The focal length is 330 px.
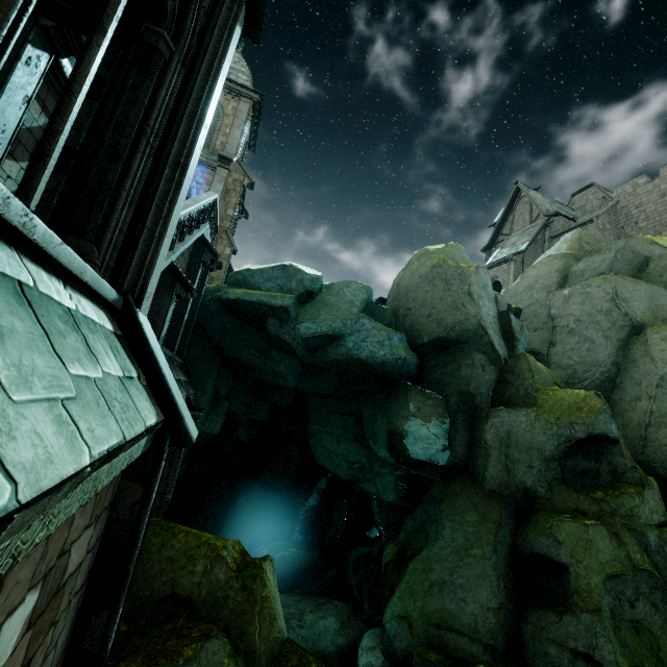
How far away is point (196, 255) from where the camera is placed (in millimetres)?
12125

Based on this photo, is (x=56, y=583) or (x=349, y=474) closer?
(x=56, y=583)

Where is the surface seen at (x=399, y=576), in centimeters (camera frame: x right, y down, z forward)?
(229, 841, 1153)

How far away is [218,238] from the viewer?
2028 centimetres

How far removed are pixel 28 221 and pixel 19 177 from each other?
271 inches

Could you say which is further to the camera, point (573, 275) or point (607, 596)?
point (573, 275)

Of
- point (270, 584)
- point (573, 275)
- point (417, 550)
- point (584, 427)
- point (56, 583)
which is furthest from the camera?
point (573, 275)

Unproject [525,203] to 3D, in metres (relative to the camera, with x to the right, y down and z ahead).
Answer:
(19.46, -13.13, 33.75)

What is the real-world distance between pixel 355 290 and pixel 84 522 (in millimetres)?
12927

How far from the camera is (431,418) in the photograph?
41.4ft

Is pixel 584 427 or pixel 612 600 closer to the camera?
pixel 612 600

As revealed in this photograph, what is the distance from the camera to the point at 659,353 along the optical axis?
12023 mm

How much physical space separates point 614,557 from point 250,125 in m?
29.1

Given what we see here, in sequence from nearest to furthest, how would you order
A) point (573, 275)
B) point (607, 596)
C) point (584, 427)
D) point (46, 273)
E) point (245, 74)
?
point (46, 273) → point (607, 596) → point (584, 427) → point (573, 275) → point (245, 74)

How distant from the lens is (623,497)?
10242mm

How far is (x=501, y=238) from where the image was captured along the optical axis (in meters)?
35.8

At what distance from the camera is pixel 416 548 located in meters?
12.4

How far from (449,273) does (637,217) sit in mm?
23692

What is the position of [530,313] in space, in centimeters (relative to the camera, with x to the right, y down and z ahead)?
(1049, -108, 1772)

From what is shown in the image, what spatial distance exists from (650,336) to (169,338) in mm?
17506

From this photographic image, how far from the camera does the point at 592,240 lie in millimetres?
18578

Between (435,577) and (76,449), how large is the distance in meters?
12.6

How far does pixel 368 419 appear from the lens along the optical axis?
15.8m
